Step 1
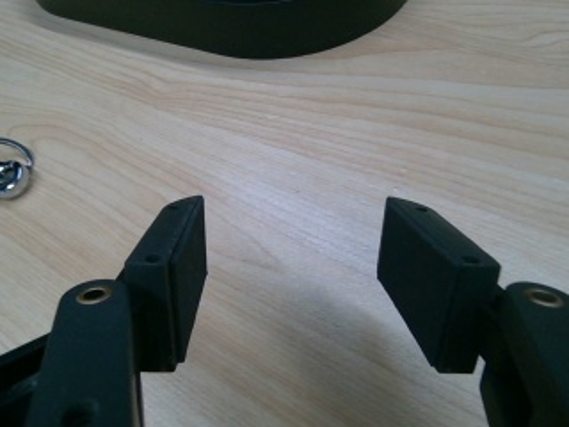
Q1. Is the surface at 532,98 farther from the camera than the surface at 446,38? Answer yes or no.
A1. No.

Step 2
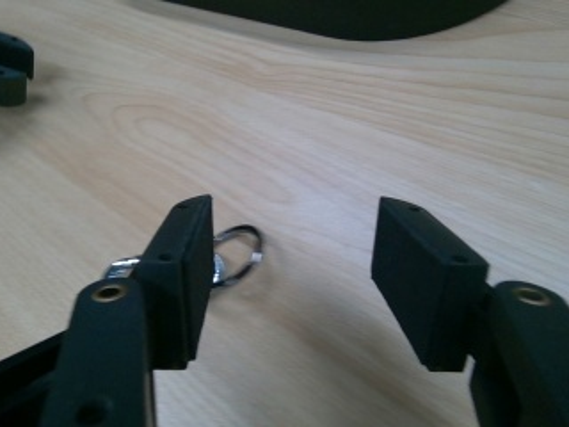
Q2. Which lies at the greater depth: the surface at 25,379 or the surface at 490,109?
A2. Probably the surface at 490,109.

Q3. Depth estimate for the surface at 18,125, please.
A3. 22.3 cm, roughly.

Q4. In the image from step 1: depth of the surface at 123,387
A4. Its depth is about 4.5 cm.

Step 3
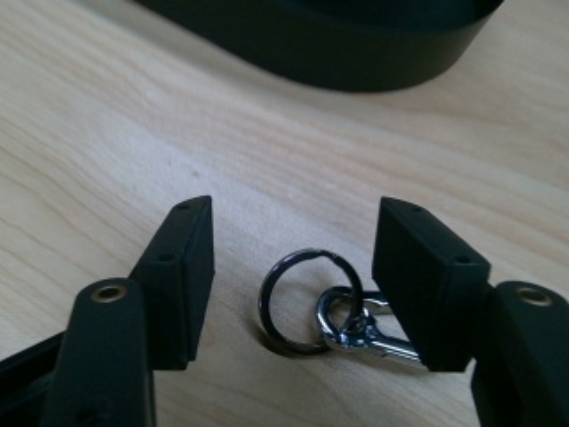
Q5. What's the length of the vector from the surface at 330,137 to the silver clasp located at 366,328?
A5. Roughly 6.8 cm.

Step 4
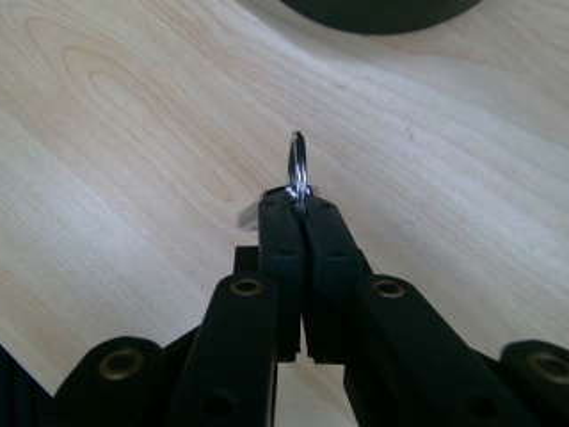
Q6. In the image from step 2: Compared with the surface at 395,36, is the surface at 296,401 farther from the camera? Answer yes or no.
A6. No.

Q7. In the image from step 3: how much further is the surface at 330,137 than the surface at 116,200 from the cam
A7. That's about 2.7 cm.

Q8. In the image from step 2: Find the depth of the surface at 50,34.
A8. Roughly 27.3 cm.

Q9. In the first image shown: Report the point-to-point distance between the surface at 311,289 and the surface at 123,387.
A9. Roughly 9.2 cm in a straight line.

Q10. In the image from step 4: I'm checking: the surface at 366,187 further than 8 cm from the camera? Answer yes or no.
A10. Yes.

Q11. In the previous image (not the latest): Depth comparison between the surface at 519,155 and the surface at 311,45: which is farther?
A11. That would be the surface at 519,155.

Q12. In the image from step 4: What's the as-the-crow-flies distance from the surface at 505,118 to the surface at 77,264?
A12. I get 22.3 cm.

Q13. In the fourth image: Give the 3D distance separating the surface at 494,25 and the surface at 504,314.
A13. The distance is about 13.8 cm.

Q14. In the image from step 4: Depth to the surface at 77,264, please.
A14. About 19.2 cm from the camera.

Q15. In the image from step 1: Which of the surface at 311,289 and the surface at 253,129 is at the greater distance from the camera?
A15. the surface at 253,129

